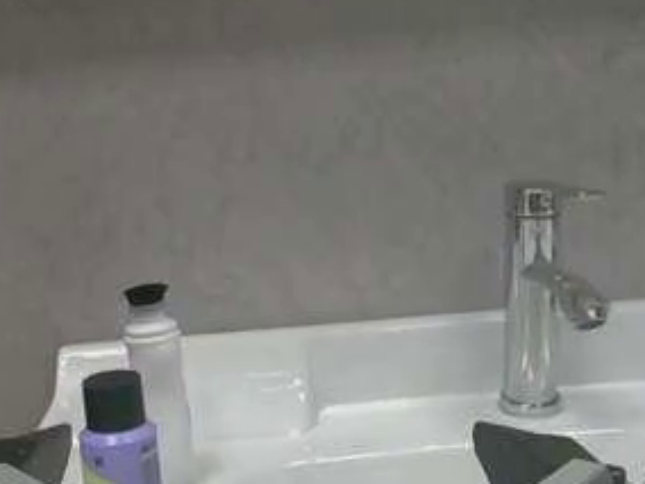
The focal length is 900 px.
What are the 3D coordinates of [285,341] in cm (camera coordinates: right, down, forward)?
(-3.4, 8.6, 77.3)

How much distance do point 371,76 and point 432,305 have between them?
20.9 centimetres

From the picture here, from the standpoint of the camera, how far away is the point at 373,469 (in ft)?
2.263

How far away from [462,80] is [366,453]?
0.322m

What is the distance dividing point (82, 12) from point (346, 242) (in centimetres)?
29.7

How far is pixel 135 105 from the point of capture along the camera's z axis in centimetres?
74.8

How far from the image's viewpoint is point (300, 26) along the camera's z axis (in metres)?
0.755

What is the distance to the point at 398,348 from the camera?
784 millimetres

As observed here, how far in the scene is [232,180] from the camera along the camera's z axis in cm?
76.8

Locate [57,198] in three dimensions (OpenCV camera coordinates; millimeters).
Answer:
(-228, -37, 753)

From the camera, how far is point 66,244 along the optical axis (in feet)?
2.493

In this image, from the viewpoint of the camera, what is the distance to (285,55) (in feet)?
2.483

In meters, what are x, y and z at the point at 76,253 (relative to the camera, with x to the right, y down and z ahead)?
(-0.215, 0.010, 0.762)

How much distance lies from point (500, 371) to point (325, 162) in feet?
0.771

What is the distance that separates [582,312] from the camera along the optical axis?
63.2 cm

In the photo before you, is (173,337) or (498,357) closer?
(173,337)

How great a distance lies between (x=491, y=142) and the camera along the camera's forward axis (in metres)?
0.791

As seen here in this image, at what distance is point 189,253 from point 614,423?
37.2 cm

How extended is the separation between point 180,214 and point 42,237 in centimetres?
12.2

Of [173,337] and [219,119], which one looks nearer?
[173,337]

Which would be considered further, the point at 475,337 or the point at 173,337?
the point at 475,337
